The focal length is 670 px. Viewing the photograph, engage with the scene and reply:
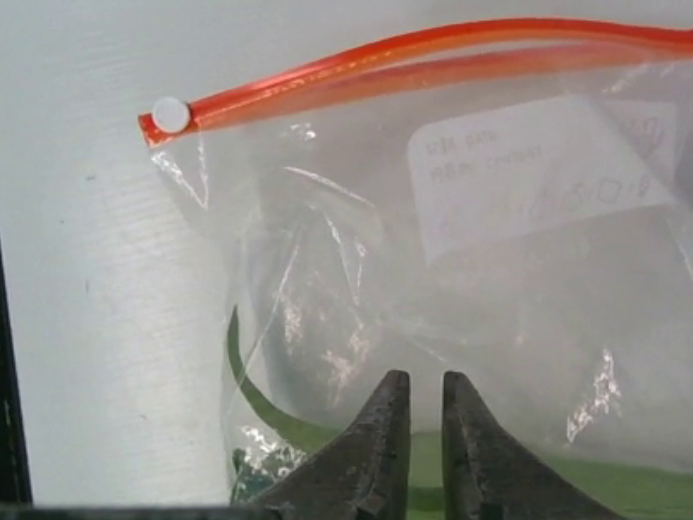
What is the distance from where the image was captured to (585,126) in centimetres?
26.9

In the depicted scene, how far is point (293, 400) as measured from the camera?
0.336 meters

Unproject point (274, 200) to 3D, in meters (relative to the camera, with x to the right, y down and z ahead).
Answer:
(-0.036, -0.030, 0.359)

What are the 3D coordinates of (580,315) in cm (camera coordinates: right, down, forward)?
(11.6, 2.8, 32.3)

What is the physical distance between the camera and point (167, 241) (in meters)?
0.364

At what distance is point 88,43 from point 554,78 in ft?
0.832

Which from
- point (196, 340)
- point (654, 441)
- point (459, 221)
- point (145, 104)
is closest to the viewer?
point (459, 221)

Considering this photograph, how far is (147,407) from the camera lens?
1.141 feet

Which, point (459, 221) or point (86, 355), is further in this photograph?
point (86, 355)

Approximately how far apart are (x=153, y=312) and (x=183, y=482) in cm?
8.7

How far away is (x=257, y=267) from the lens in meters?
0.353

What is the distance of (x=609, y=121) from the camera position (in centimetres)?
27.4

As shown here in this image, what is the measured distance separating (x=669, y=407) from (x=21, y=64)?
1.274 feet

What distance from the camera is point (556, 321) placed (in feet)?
1.063

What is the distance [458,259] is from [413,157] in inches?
3.34

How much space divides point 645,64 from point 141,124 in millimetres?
245

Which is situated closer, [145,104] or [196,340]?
[196,340]

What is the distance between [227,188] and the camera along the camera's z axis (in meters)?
0.364

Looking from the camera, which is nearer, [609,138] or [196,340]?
[609,138]

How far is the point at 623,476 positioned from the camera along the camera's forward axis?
10.68 inches

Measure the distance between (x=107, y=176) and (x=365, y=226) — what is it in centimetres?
14.1

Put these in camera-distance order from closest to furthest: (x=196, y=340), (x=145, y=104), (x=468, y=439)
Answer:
1. (x=468, y=439)
2. (x=196, y=340)
3. (x=145, y=104)

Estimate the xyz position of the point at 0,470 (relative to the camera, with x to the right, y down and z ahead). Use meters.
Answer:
(-0.173, 0.107, 0.353)
